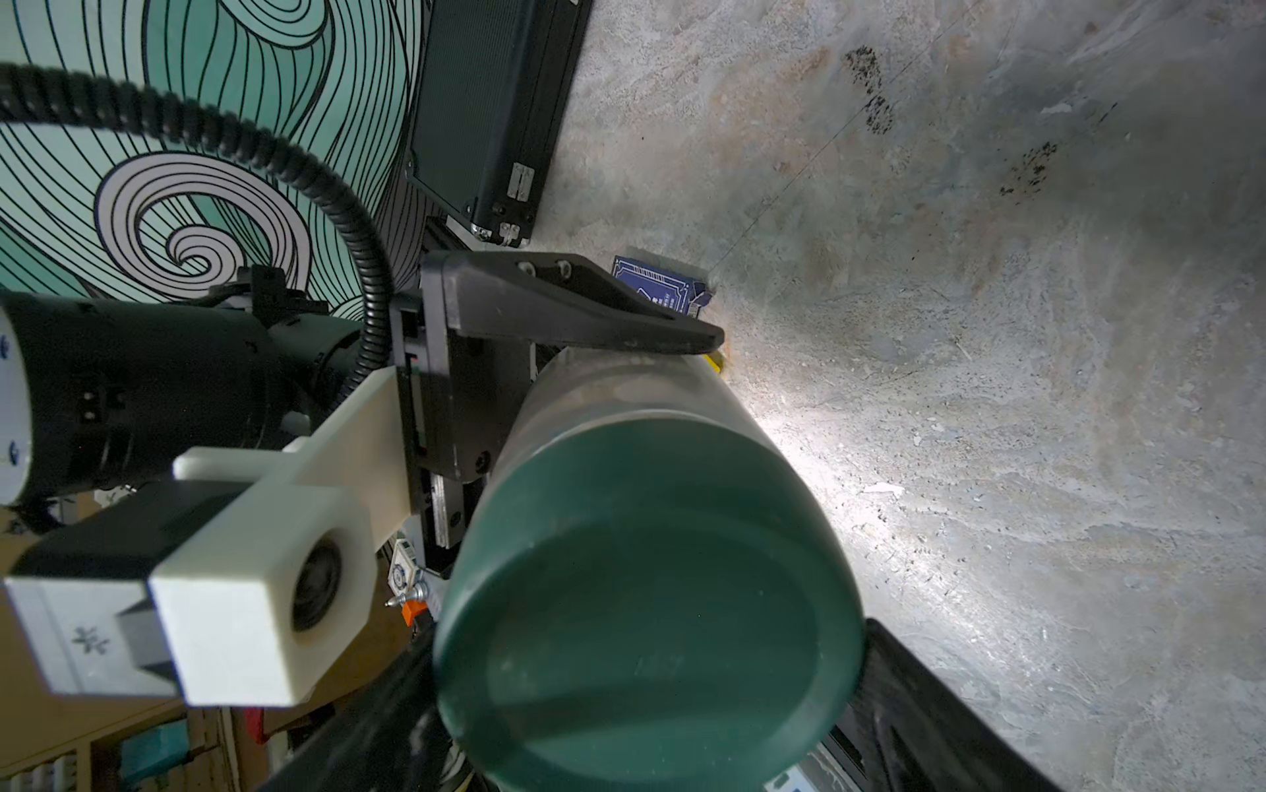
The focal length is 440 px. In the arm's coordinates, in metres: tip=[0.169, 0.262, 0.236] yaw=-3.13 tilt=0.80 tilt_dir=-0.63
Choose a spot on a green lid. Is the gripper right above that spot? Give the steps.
Green lid: pixel (651, 618)
Spot straight below the gripper: (647, 644)
Error right in the image ~ 0.014 m
Error up in the image ~ 0.017 m
Image right, in the arm's axes = (cos(yaw), sin(yaw)) = (cos(-3.13), sin(-3.13)) = (-1.000, -0.012)
Image up, in the arm's axes = (-sin(yaw), cos(yaw)) = (0.012, -1.000)
Move = error right * image right + error up * image up = 0.014 * (-1.000, -0.012) + 0.017 * (0.012, -1.000) = (-0.014, -0.017) m
Goal = tip + move = (0.169, 0.262) + (-0.014, -0.017) = (0.155, 0.245) m
Distance to move = sqrt((-0.014)**2 + (-0.017)**2) = 0.022 m
Lined up (within 0.02 m)? 0.022 >= 0.02, so no
